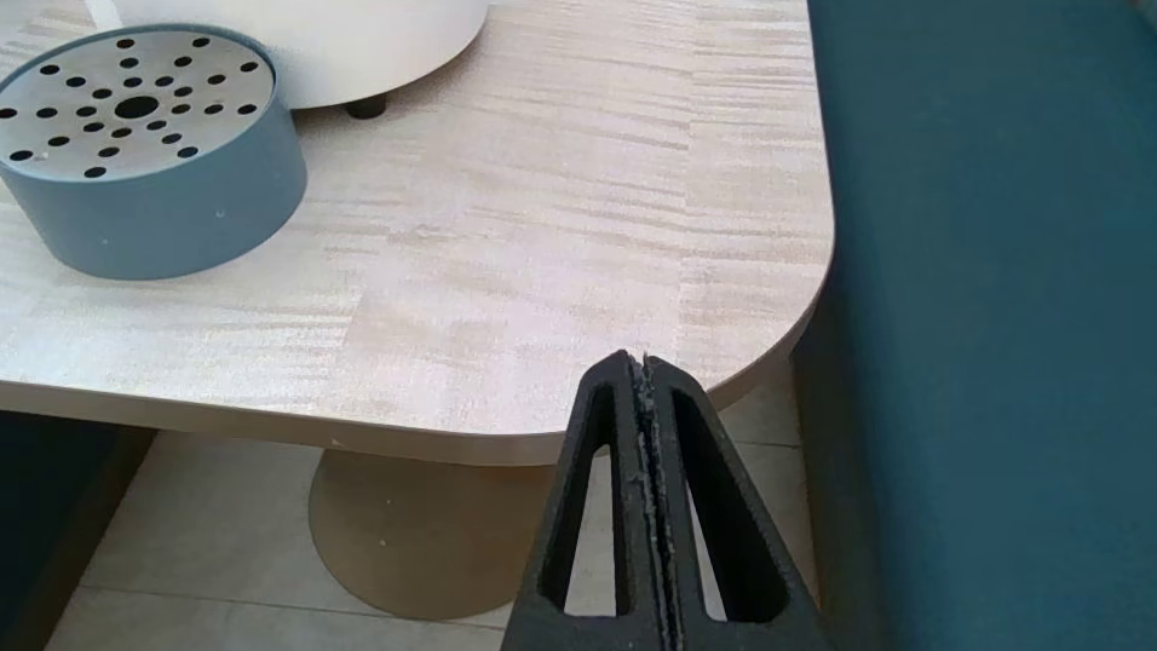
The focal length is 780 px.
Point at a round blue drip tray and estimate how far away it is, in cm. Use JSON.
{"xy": [140, 148], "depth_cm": 30.7}
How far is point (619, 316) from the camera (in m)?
0.319
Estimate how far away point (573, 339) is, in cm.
31.0
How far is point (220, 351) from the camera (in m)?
0.304
